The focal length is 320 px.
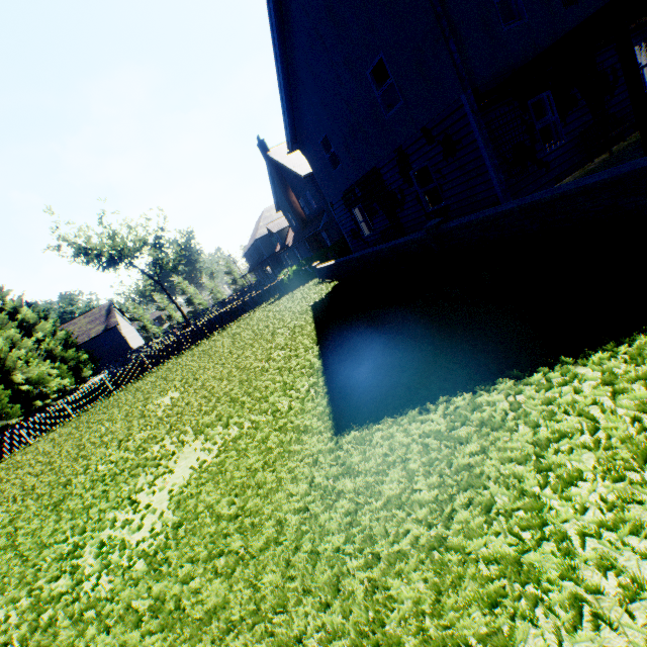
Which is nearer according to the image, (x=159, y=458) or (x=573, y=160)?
(x=159, y=458)

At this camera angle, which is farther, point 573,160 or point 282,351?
point 573,160

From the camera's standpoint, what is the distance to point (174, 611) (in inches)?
106

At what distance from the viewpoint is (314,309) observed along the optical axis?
1155 cm

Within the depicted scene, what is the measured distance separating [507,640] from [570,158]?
12.8 m

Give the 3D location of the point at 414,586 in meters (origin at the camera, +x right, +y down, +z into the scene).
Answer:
(0.54, 1.56, 1.92)

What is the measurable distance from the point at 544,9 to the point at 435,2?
13.1 feet

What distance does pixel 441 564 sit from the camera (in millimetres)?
1961

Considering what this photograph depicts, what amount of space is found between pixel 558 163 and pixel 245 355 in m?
11.4

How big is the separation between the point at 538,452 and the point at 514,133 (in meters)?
10.2

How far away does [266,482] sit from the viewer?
362 cm

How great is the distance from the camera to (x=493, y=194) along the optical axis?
9.43 metres

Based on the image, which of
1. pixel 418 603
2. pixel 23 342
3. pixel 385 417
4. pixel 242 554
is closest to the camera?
pixel 418 603

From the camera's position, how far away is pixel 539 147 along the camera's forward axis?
959 centimetres

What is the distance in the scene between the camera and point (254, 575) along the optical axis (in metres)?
2.61

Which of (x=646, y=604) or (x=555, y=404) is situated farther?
(x=555, y=404)

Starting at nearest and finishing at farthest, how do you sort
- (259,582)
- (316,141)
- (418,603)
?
(418,603) → (259,582) → (316,141)

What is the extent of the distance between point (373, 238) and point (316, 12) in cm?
863

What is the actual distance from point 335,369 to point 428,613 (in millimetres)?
3904

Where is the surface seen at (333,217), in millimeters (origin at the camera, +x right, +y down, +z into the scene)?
(803, -8832, 27047)

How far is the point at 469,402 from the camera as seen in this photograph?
3074mm

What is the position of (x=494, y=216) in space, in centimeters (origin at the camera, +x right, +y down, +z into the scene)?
(361, -225, 682)

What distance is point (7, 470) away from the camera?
1391 cm
